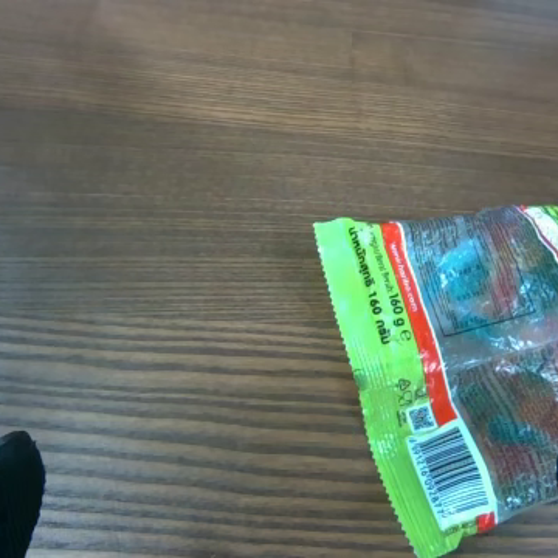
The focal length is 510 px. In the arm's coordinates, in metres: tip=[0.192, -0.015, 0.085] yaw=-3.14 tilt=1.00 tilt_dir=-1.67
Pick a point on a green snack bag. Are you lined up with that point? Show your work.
Green snack bag: at (535, 365)
Going straight down, the gripper lands at: (257, 513)
Gap right in the picture ≈ 0.108 m
Gap up in the picture ≈ 0.056 m
Picture right, in the arm's axes = (cos(yaw), sin(yaw)) = (cos(-3.14), sin(-3.14)) = (-1.000, -0.002)
Picture up, in the arm's axes = (-sin(yaw), cos(yaw)) = (0.002, -1.000)
Move = gap right × picture right + gap up × picture up = 0.108 × (-1.000, -0.002) + 0.056 × (0.002, -1.000) = (-0.108, -0.056) m
New position = tip + move = (0.192, -0.015) + (-0.108, -0.056) = (0.084, -0.071) m
Distance to move = √((-0.108)² + (-0.056)²) = 0.122 m
Lined up (within 0.02 m)? 0.122 ≥ 0.02, so no
